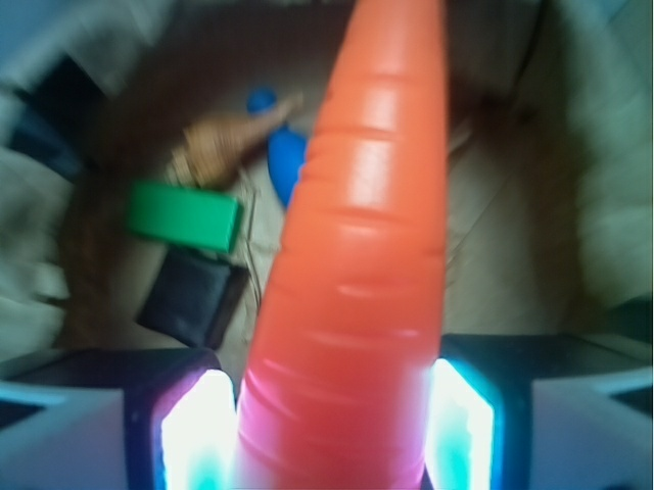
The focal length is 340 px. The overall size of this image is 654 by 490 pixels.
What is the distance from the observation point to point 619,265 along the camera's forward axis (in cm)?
9.8

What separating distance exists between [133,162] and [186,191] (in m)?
0.042

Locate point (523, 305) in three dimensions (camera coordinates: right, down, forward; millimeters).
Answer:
(122, 32, 188)

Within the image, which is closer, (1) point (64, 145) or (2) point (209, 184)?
(1) point (64, 145)

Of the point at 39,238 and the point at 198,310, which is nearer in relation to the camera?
the point at 39,238

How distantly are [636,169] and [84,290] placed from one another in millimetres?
255

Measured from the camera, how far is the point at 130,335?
7.52 inches

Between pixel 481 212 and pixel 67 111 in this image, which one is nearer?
pixel 67 111

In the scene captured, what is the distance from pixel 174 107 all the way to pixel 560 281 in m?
0.239

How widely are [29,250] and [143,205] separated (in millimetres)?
73

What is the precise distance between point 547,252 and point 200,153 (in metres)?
0.198

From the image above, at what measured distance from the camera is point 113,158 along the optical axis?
0.628 ft

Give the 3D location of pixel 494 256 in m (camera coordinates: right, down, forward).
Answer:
(0.107, 0.004, 0.193)

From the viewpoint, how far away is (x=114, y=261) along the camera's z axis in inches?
7.61

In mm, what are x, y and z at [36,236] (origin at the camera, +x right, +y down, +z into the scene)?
(-102, -5, 118)

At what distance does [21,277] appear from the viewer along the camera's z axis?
10.9 cm

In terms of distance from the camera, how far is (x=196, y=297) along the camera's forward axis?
17.5cm

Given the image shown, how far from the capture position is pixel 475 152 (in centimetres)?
19.7

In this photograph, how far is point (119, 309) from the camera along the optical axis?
0.191 meters

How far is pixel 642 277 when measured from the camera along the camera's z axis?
0.307 ft

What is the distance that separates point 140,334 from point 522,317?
22.0 centimetres
